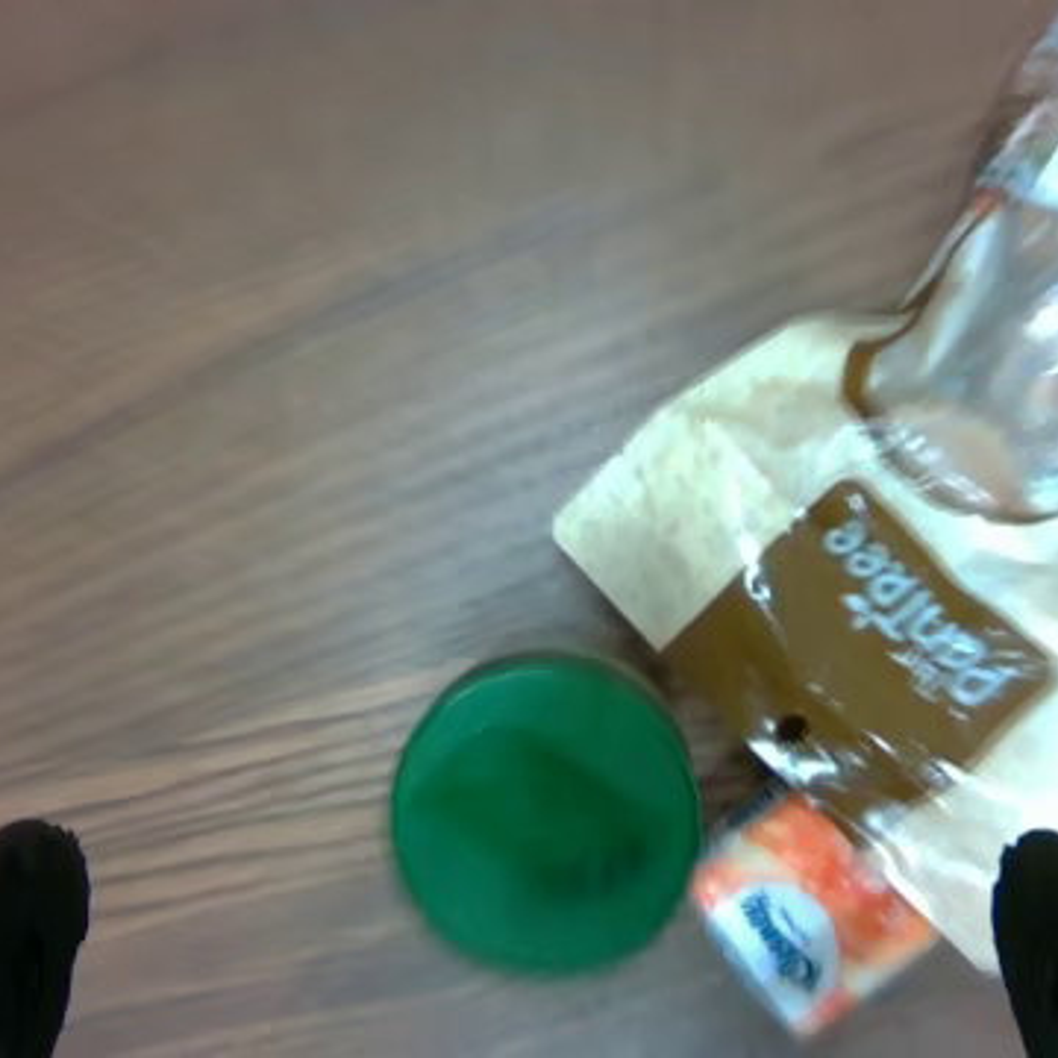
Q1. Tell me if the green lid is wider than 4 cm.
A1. yep

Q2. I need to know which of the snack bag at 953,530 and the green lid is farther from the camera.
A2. As for the snack bag at 953,530 and the green lid, the farther away is the snack bag.

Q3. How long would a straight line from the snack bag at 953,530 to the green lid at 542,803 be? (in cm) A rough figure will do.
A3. Straight-line distance, the snack bag at 953,530 to the green lid at 542,803: 12 cm.

